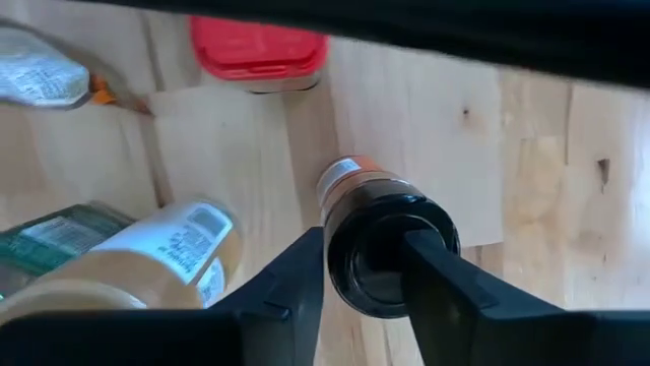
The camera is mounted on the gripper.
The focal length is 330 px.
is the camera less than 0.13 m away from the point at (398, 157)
no
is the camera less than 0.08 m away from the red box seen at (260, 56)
no
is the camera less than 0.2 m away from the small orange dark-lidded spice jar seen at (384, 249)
yes
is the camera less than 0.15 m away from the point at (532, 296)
yes
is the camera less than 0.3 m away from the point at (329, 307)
yes
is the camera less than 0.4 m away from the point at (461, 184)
yes
